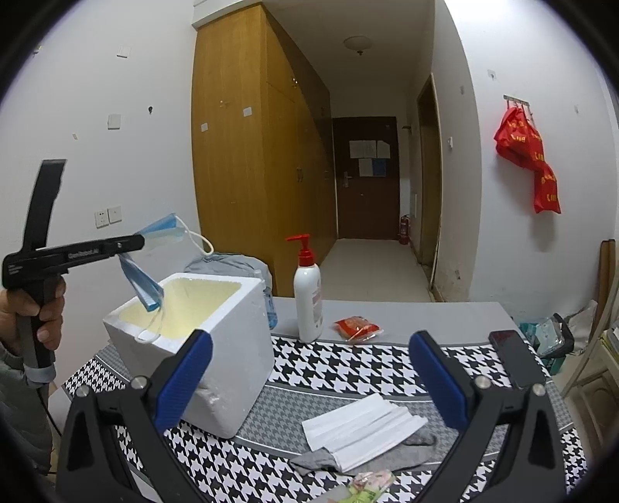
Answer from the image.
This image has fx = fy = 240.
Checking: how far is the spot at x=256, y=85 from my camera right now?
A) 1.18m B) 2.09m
A
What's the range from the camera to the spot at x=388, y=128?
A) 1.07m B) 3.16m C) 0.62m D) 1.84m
B
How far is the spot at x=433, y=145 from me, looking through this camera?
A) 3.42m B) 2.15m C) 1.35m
B
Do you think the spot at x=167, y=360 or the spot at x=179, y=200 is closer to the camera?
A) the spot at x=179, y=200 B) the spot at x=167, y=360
B
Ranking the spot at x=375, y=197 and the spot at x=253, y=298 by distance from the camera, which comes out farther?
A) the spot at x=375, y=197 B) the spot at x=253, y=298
A
